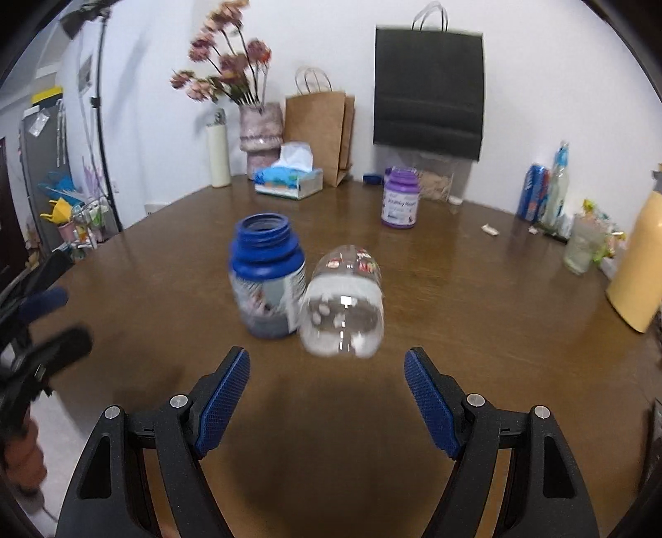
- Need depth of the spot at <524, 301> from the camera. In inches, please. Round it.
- Roughly 10 in
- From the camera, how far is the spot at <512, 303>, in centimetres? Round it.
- Roughly 26 cm
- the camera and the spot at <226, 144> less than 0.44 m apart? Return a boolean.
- False
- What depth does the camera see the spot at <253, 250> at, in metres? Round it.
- Roughly 0.18 m
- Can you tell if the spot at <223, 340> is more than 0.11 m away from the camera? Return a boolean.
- True
